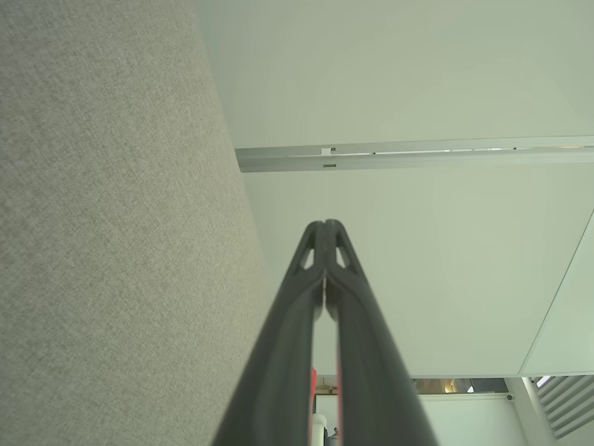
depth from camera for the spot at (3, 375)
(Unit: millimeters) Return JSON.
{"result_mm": 134}

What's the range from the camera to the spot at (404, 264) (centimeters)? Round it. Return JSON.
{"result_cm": 90}

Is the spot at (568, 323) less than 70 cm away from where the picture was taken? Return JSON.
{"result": false}

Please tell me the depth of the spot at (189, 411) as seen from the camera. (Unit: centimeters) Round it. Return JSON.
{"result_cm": 28}

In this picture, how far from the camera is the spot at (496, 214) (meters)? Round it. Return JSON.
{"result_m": 0.75}

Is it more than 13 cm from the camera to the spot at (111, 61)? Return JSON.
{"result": true}

